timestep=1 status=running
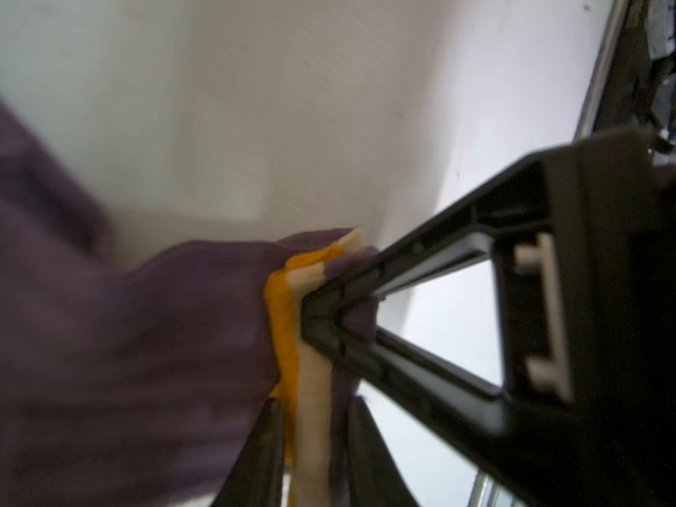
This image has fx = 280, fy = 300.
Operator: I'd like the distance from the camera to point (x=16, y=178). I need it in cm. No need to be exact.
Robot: 7 cm
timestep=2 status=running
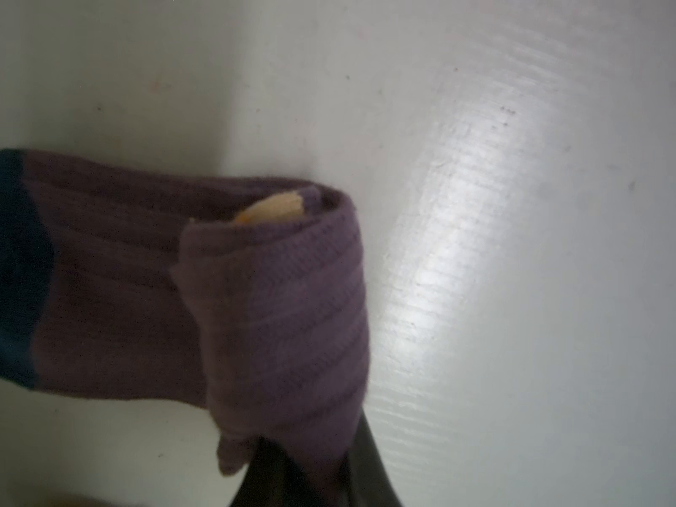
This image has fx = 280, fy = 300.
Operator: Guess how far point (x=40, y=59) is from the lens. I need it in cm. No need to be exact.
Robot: 7 cm
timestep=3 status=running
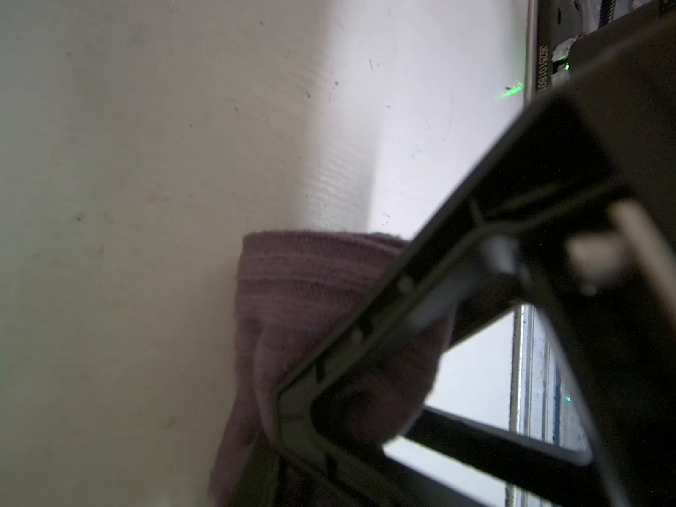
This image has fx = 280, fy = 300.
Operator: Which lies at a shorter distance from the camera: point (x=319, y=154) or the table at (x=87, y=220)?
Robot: The table at (x=87, y=220)
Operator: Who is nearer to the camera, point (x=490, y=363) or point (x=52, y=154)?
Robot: Point (x=52, y=154)
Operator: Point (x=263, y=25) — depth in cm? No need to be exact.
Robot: 11 cm
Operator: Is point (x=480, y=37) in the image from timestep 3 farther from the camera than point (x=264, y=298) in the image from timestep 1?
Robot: Yes
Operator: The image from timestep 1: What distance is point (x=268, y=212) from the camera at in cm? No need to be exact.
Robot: 11 cm
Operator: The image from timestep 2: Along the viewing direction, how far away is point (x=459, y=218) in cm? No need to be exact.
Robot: 9 cm
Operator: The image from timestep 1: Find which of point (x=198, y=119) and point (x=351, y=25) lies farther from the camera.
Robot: Point (x=351, y=25)
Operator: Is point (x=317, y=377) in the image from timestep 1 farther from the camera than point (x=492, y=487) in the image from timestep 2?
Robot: No
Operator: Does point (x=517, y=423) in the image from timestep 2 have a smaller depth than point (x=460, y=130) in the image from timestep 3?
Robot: Yes
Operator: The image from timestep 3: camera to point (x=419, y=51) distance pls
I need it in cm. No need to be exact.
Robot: 16 cm
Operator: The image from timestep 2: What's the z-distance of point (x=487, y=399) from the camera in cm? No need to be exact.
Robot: 11 cm
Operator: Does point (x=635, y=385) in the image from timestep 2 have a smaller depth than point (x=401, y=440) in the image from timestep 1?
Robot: Yes
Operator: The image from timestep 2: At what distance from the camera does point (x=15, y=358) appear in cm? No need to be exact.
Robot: 8 cm
